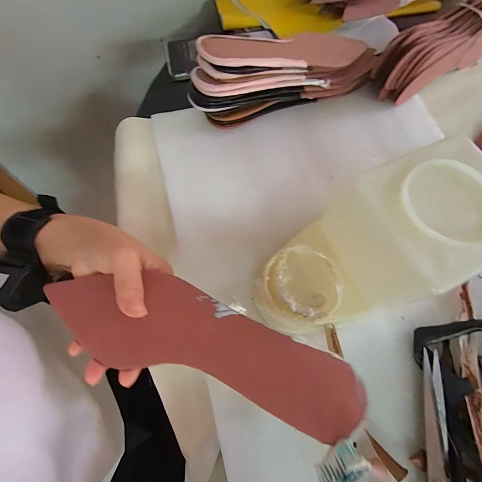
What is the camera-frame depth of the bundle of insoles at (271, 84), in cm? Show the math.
Edges: (190, 81), (369, 78)
Actual size across the view ≈ 21.9 cm
Apparent size = √((369 − 190)² + (81 − 78)²) = 179 px
Focal length ≈ 270 px
Distance = focal length × actual size / apparent size = 270 × 21.9 / 179 = 33.0 cm
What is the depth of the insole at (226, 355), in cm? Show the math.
Edges: (45, 288), (366, 402)
Actual size across the view ≈ 25.7 cm
Apparent size = √((366 − 45)² + (402 − 288)²) = 341 px
Distance = focal length × actual size / apparent size = 270 × 25.7 / 341 = 20.3 cm
